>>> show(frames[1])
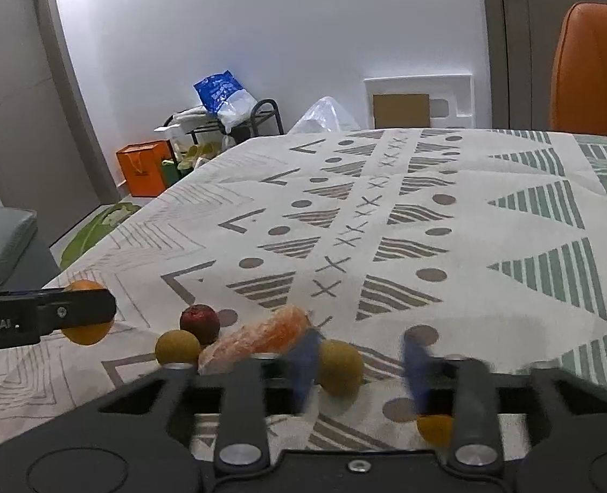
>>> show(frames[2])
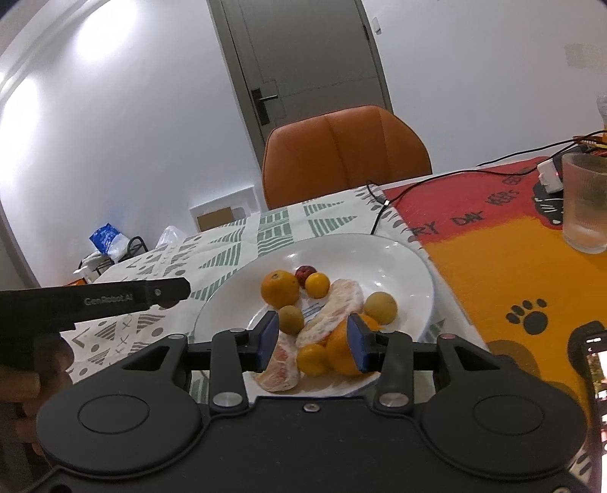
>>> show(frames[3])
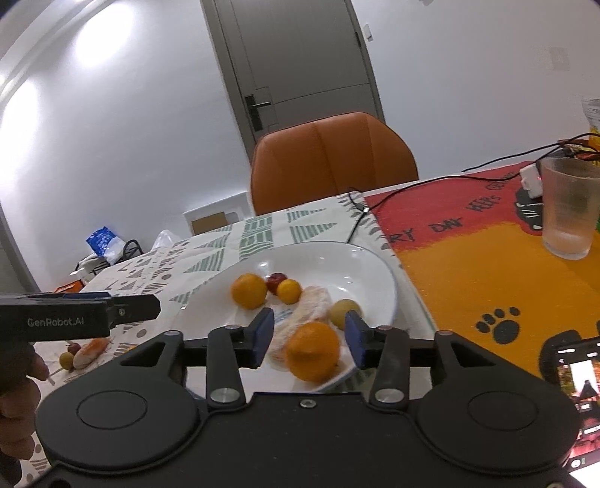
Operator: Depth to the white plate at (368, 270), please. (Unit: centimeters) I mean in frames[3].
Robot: 25.1
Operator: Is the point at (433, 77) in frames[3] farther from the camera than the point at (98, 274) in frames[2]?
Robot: no
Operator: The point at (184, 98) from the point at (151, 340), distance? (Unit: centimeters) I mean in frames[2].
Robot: 164.6
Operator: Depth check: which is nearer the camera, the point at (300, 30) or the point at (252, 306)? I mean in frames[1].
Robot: point at (252, 306)
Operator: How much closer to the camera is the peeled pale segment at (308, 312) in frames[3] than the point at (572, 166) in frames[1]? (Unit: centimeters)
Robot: 6.6
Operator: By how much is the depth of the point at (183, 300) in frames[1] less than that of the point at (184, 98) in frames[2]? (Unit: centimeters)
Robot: 114.7
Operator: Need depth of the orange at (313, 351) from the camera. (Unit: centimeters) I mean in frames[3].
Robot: 17.6
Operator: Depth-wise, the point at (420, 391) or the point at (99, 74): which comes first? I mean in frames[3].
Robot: point at (420, 391)
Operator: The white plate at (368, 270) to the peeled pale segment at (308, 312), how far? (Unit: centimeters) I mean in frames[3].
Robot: 6.6
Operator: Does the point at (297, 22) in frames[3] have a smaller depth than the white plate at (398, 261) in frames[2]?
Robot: no
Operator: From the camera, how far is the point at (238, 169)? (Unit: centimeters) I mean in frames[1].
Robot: 47.2
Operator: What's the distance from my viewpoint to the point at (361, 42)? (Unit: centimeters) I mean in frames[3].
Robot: 136.9
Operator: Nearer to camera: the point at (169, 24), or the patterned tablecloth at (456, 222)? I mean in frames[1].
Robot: patterned tablecloth at (456, 222)
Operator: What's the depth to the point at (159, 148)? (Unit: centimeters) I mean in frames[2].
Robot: 154.8
